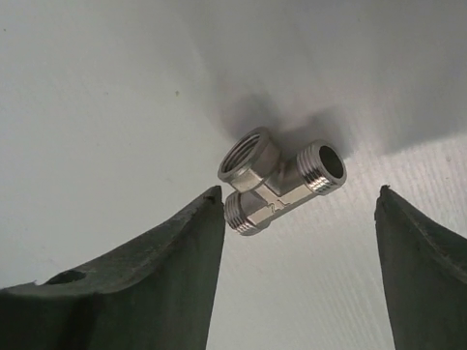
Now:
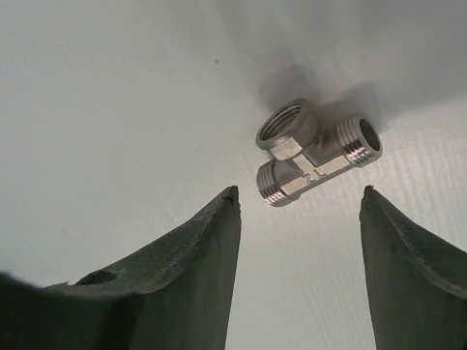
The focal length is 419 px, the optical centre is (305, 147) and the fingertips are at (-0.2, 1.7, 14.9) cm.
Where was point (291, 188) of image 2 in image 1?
[257, 217]
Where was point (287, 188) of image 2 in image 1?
[254, 218]
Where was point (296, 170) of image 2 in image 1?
[260, 200]
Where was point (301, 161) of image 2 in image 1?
[264, 191]
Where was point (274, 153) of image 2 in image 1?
[235, 185]
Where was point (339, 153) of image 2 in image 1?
[300, 182]
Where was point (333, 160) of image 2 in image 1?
[295, 190]
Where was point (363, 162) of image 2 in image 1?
[325, 191]
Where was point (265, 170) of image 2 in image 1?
[231, 200]
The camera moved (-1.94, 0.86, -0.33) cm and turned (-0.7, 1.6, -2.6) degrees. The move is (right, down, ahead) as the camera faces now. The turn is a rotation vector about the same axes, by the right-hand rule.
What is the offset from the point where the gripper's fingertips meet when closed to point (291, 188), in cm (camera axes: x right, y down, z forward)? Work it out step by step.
Same point in image 1: (257, 217)
Lens distortion: small
With the camera's turn undone = (257, 217) rotated by (0.7, -1.6, 2.6) degrees = (242, 209)
Shift in x = 242 - 291 = -49 px
Pixels from centre = 242 - 305 = -63 px
Depth = (focal length * move right - pixels from centre * move ahead) / shift = (419 * (-1.94) - (-63) * (-0.33)) / (-49) = (-812.86 - 20.79) / (-49) = -833.65 / (-49) = 17.0 cm
Right of the camera = (x - centre x) * depth / focal length = (291 - 305) * 17.0 / 419 = -0.6 cm
Down from the camera = (y - centre y) * depth / focal length = (188 - 147) * 17.0 / 419 = 1.7 cm
Offset = (right, down, depth) - fingertips = (-0.6, 1.7, 17.0) - (-0.2, 1.7, 14.9) = (-0.4, 0.0, 2.1) cm
Between the fingers? maybe
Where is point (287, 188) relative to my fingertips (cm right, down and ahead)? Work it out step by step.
Same point in image 1: (254, 218)
Lens distortion: small
With the camera's turn undone = (254, 218) rotated by (0.7, -1.6, 2.6) degrees = (239, 210)
Shift in x = 239 - 287 = -48 px
Pixels from centre = 239 - 305 = -66 px
Depth = (focal length * move right - pixels from centre * move ahead) / shift = (419 * (-1.94) - (-66) * (-0.33)) / (-48) = (-812.86 - 21.78) / (-48) = -834.64 / (-48) = 17.4 cm
Right of the camera = (x - centre x) * depth / focal length = (287 - 305) * 17.4 / 419 = -0.7 cm
Down from the camera = (y - centre y) * depth / focal length = (188 - 147) * 17.4 / 419 = 1.7 cm
Offset = (right, down, depth) - fingertips = (-0.7, 1.7, 17.4) - (-0.2, 1.7, 14.9) = (-0.5, 0.0, 2.5) cm
Between the fingers? no
